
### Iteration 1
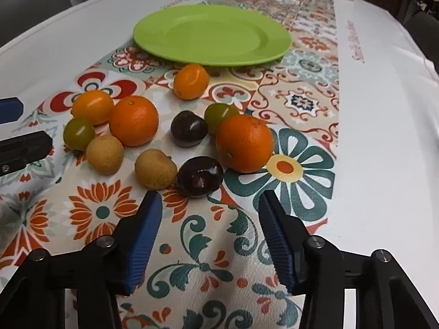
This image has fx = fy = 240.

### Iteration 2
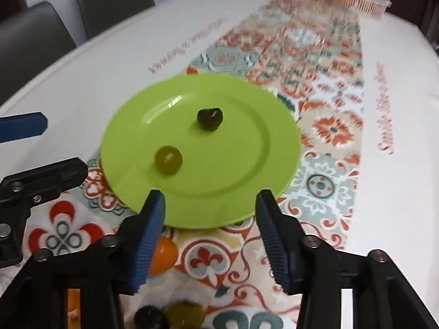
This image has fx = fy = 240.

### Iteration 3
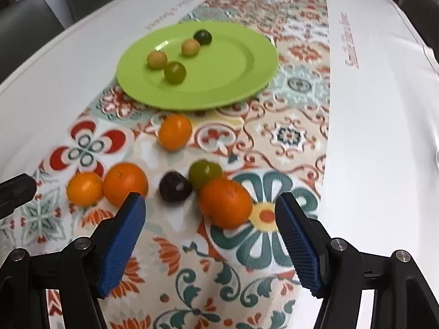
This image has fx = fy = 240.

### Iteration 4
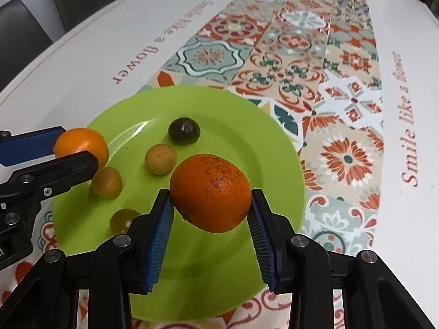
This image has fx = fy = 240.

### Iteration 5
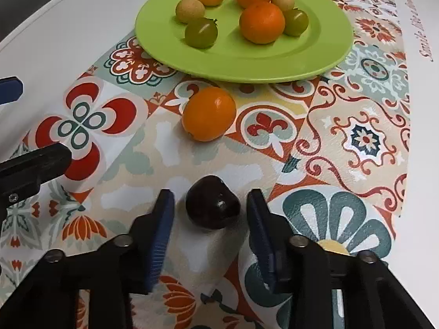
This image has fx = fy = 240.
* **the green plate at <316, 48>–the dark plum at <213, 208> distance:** 16 centimeters.
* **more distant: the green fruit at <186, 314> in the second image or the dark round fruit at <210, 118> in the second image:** The dark round fruit.
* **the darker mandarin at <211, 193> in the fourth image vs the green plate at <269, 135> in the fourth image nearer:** The darker mandarin.
